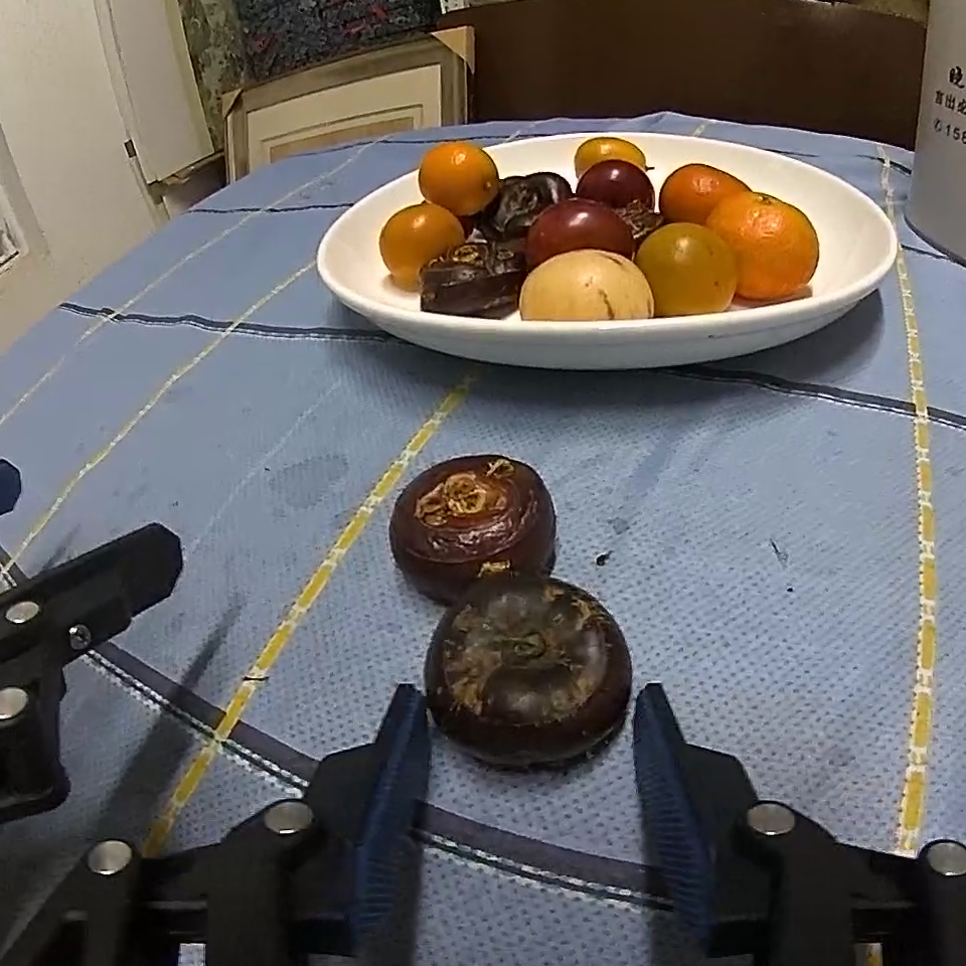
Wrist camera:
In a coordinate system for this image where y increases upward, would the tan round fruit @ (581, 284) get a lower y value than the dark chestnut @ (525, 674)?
No.
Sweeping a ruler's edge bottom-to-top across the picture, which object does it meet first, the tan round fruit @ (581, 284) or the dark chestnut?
The dark chestnut.
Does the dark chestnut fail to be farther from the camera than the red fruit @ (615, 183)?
Yes.
